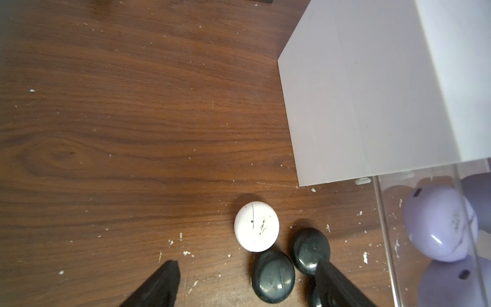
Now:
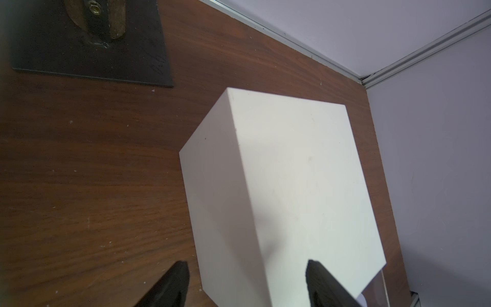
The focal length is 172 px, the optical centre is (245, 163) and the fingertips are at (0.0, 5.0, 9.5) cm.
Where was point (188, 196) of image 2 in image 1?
[286, 99]
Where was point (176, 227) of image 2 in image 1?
[276, 125]
